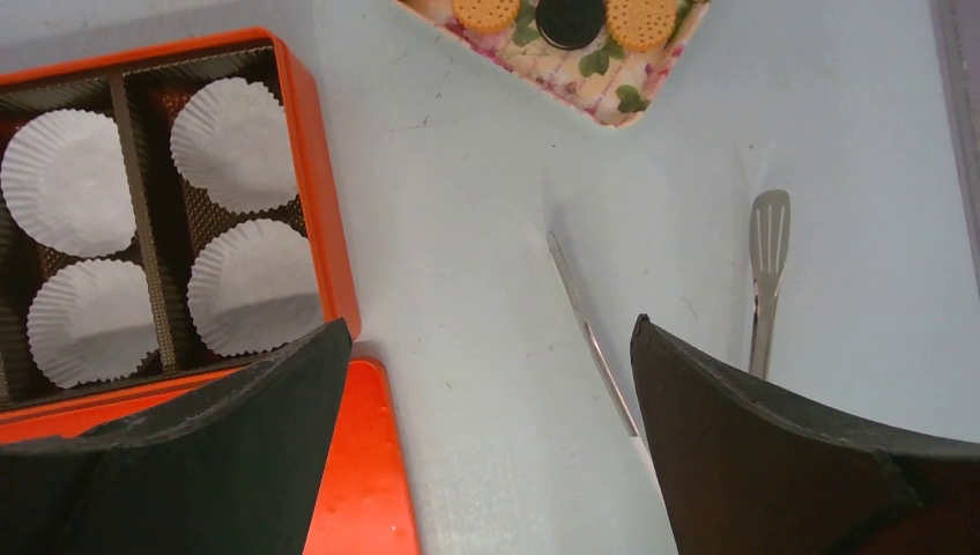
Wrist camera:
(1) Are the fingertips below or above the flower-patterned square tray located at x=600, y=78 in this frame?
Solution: below
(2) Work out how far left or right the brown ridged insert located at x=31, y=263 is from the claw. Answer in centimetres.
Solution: 30.5 centimetres left
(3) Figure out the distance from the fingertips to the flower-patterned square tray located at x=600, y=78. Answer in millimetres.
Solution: ~262 millimetres
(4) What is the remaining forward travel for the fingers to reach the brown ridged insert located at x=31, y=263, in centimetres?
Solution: ~13.3 centimetres
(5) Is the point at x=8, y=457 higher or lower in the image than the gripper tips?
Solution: lower
